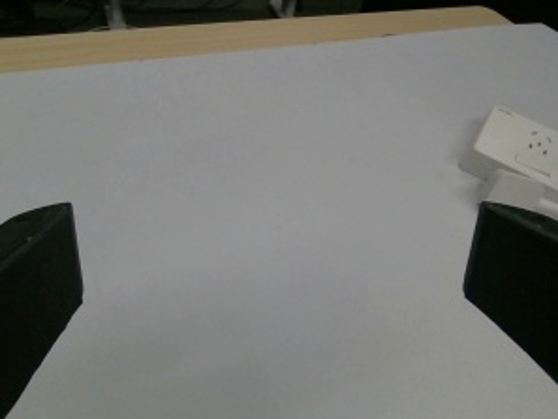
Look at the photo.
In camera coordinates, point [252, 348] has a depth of 0.236 m.
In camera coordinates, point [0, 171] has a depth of 0.279 m.
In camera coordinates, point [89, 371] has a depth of 0.209 m.
